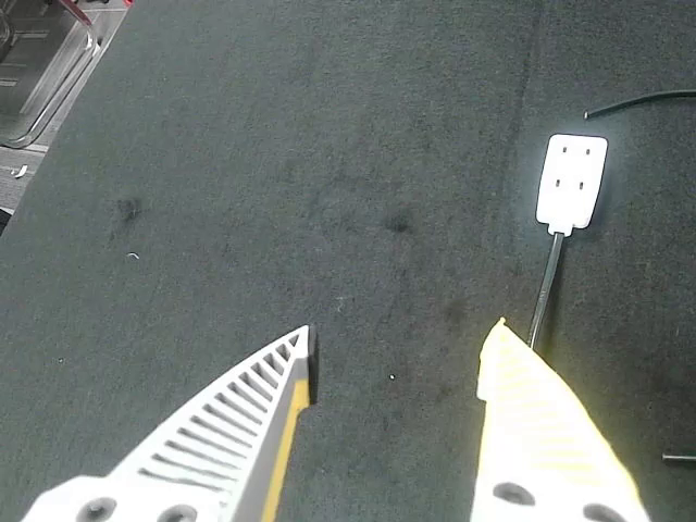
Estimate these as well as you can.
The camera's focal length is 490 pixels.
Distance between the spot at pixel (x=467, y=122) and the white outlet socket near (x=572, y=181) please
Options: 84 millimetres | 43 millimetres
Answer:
84 millimetres
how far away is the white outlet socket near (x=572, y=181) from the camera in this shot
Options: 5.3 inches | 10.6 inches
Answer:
10.6 inches
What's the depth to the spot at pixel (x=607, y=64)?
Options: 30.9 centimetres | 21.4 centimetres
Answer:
30.9 centimetres
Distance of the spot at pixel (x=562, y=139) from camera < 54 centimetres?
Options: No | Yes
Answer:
Yes
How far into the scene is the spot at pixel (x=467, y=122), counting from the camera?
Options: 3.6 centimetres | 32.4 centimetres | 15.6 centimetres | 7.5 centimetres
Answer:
32.4 centimetres
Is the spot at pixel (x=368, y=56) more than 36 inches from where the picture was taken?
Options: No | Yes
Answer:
No
